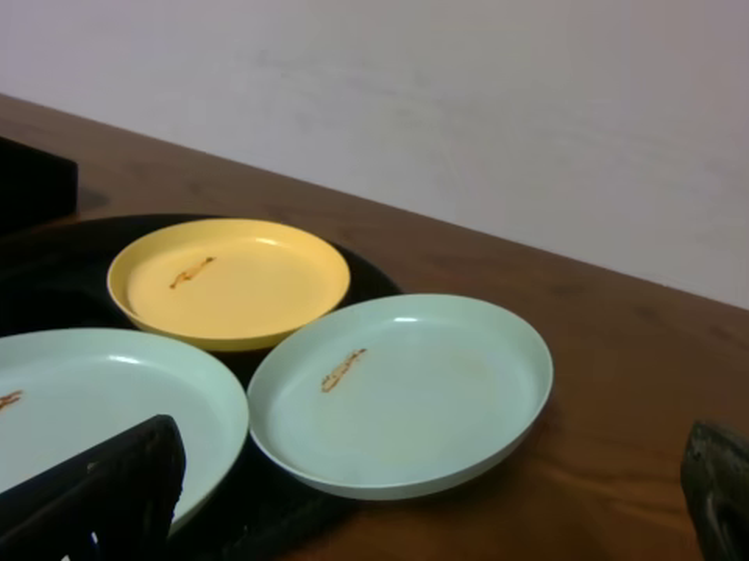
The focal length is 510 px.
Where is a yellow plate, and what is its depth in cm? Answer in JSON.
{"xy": [220, 281], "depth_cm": 42.6}
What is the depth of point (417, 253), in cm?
54.7
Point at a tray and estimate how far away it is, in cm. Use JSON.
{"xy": [19, 287], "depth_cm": 37.8}
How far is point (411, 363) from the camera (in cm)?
35.6
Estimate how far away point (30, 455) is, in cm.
25.1
